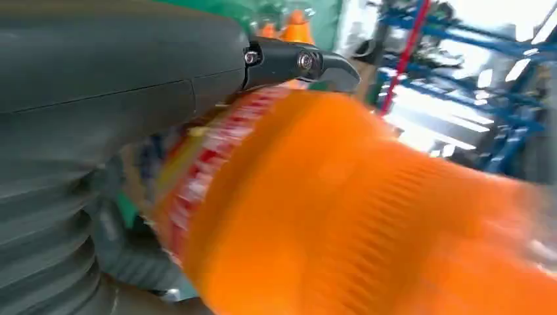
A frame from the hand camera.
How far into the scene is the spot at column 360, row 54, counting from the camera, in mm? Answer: Maybe 1049 mm.
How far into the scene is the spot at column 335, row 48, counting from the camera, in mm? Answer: Maybe 892 mm.
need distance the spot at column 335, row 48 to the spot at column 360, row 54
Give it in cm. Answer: It's about 20.3 cm.
